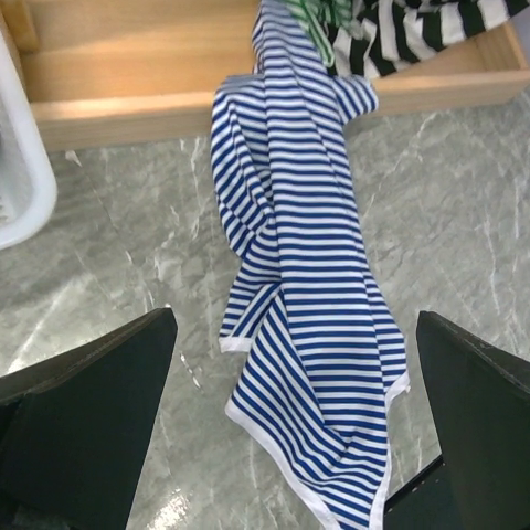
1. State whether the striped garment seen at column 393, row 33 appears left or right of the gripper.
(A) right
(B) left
A
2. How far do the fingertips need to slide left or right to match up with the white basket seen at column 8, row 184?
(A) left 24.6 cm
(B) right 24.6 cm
A
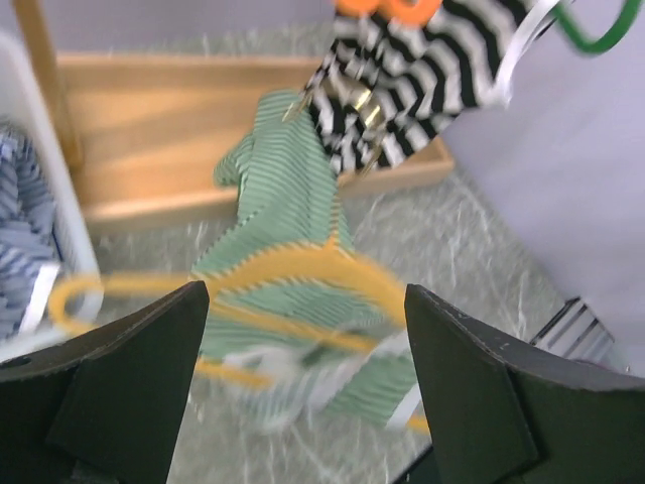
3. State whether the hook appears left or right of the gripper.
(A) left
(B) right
B
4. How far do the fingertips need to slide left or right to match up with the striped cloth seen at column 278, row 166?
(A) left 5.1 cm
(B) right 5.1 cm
A
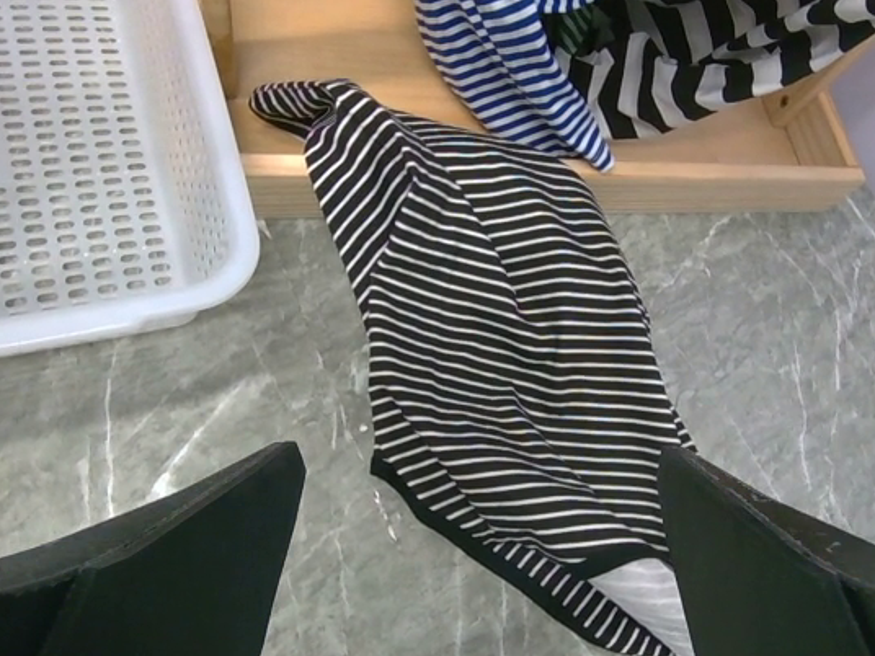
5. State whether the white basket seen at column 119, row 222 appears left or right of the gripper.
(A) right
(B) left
B
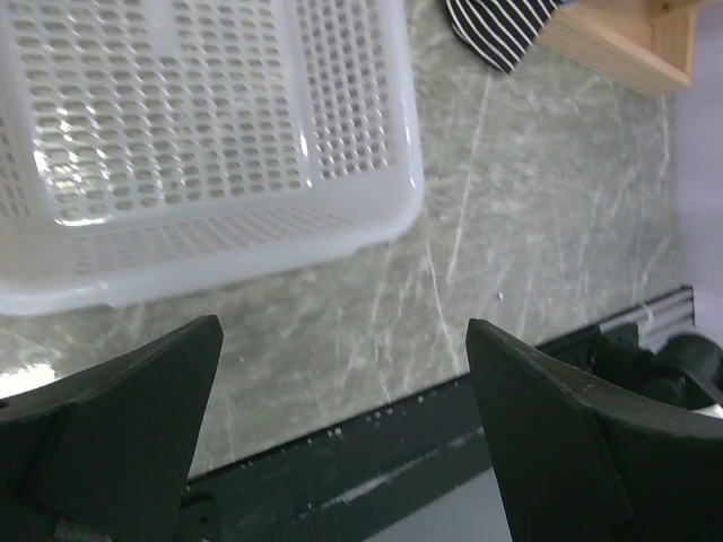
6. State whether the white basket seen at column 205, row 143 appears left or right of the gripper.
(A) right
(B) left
B
